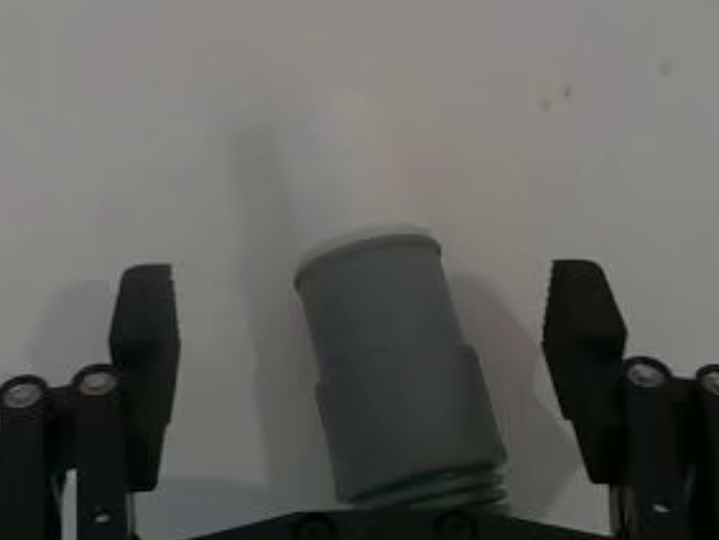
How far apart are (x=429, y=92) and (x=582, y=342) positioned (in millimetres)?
71

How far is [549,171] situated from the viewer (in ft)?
0.679

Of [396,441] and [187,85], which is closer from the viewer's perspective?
[396,441]

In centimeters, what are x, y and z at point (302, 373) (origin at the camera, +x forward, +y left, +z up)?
(18.9, 1.1, -1.9)

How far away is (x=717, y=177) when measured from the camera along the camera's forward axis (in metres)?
0.211

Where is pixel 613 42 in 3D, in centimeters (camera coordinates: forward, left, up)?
(21.9, -5.6, 5.0)

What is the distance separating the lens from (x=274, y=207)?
0.199 m

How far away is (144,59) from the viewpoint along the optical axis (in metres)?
0.206

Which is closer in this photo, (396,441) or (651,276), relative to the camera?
(396,441)

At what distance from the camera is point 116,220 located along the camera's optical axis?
195 mm

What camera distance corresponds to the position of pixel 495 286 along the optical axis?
0.198 metres

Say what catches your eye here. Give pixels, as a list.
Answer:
- smooth grey cuff [376, 291]

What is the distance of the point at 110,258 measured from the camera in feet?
0.632

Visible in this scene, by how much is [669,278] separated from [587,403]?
0.056m

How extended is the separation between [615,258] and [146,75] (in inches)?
4.05

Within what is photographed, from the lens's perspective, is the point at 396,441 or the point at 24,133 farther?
the point at 24,133

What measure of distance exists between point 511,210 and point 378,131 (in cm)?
3.1

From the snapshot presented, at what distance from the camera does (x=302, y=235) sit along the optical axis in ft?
0.646
